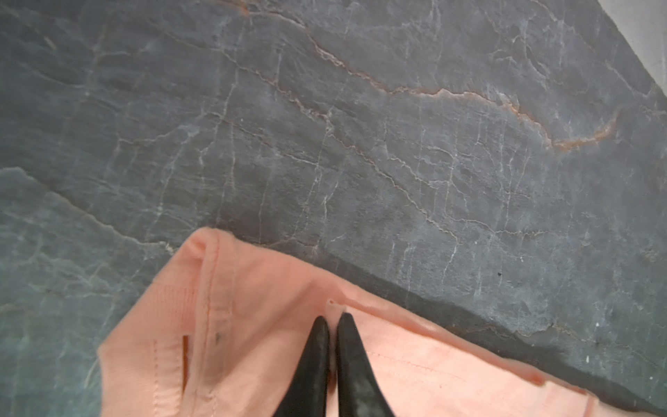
the surface at [98, 102] vs the surface at [562, 329] farther - The surface at [562, 329]
camera range to the surface at [452, 240] - 13.1 centimetres
which nearer the surface at [581, 195] vs the surface at [397, 329] - The surface at [397, 329]
distance camera to the surface at [64, 83] - 8.2 centimetres
Euclidean the surface at [581, 195]–the surface at [98, 102] - 27.3 centimetres
the surface at [164, 90] distance from viewpoint - 9.1 centimetres
3D dist the surface at [397, 329] to the surface at [452, 240] - 5.4 centimetres
